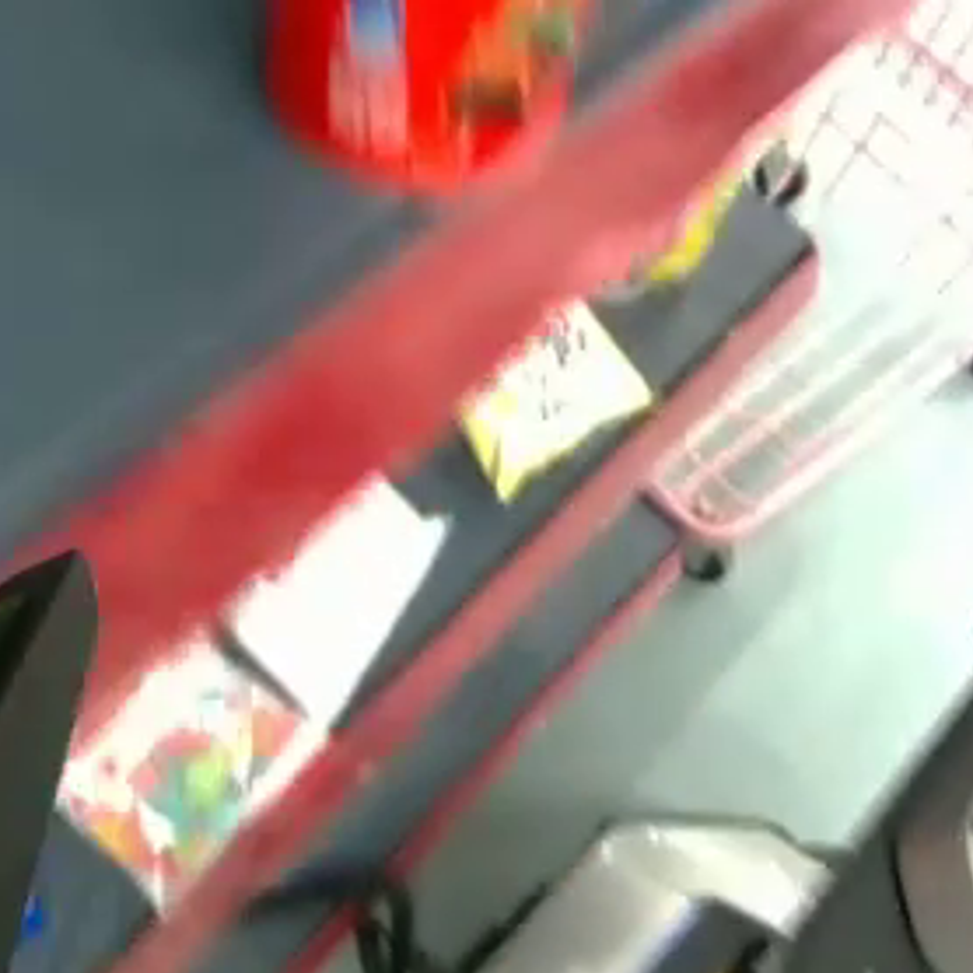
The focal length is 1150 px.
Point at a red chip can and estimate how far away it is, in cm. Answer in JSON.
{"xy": [418, 85], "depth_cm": 21.5}
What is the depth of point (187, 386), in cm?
21.3
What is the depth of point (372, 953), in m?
1.01
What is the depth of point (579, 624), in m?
1.13
